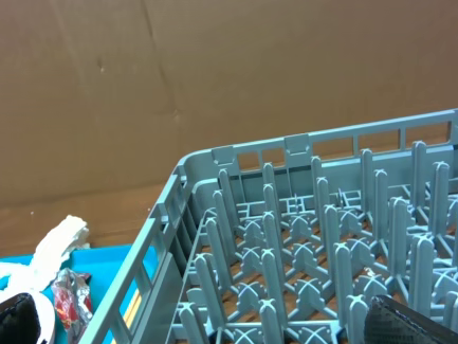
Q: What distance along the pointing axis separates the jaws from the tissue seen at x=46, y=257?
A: Around 0.300 meters
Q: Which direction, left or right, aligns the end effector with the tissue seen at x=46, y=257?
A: Left
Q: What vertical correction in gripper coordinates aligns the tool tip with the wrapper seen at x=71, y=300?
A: Down: 0.169 meters
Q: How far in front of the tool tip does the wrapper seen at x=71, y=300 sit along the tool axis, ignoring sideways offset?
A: Around 0.186 meters
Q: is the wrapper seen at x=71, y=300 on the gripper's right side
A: No
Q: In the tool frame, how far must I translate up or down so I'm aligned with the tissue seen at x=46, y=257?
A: Down: 0.202 meters
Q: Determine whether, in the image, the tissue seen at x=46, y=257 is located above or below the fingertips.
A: Above
